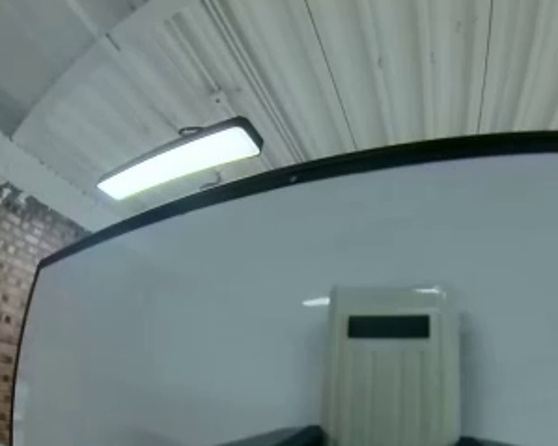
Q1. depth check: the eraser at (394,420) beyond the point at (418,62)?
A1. no

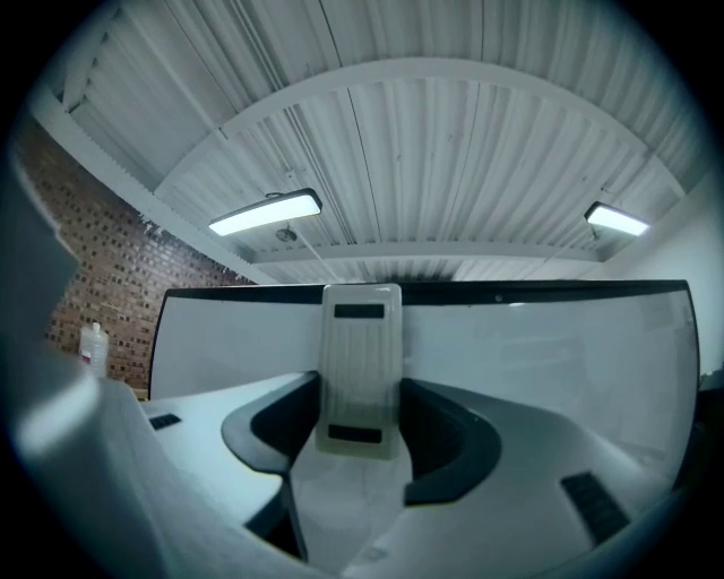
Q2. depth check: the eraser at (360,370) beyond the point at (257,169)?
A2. no

